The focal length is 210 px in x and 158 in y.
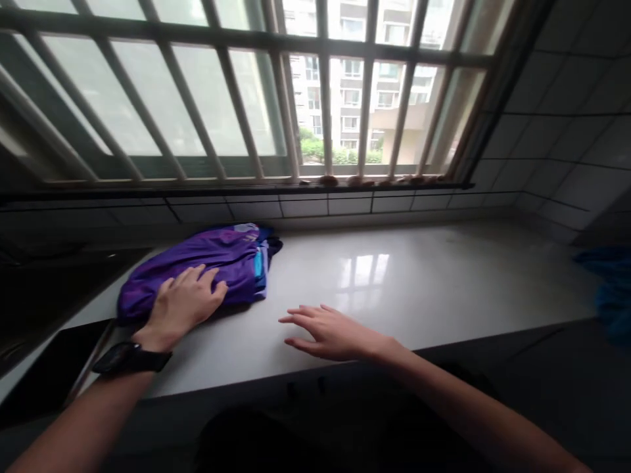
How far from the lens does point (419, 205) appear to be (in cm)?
70.0

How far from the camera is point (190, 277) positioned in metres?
0.398

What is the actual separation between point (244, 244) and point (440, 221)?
652 mm

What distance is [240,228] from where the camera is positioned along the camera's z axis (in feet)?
1.990

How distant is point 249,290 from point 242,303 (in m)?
0.034

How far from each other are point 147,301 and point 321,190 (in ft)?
1.703

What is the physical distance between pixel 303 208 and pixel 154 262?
0.404 metres

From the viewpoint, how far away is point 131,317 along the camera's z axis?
393 millimetres

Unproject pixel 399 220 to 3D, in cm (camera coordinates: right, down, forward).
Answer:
(30.4, -7.8, 71.4)

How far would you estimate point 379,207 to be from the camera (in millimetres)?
700

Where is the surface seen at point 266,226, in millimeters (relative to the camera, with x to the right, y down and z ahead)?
(-152, -43, 711)

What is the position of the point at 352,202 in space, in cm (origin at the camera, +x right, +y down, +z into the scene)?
(12.5, -15.1, 68.3)

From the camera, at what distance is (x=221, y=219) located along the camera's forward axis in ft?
2.319

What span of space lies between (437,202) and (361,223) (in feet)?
0.982

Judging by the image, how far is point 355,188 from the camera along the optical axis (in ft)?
2.124

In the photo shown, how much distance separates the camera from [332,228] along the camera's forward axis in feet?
2.383

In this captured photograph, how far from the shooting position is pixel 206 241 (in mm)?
541

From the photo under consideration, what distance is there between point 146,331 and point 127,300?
15.5cm
